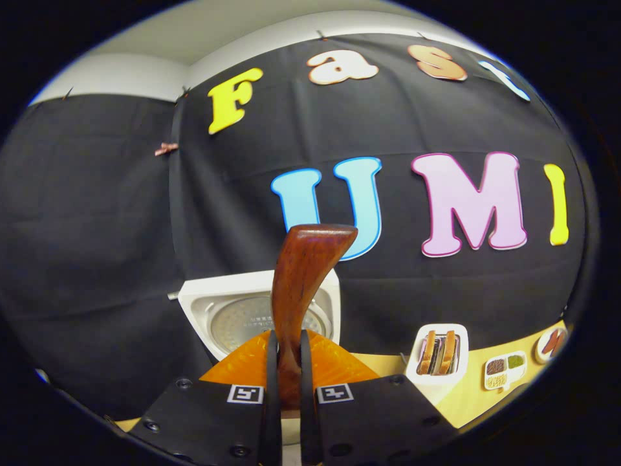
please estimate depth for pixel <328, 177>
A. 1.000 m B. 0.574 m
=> B.
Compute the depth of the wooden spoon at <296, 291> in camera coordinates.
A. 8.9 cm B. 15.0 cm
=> A.
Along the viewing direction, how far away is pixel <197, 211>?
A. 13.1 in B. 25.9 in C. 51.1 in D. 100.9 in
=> B.
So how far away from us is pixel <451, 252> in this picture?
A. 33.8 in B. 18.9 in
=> B.
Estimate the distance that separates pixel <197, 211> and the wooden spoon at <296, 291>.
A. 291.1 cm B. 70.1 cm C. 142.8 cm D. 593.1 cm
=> B.
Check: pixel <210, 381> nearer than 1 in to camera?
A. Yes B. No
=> B.
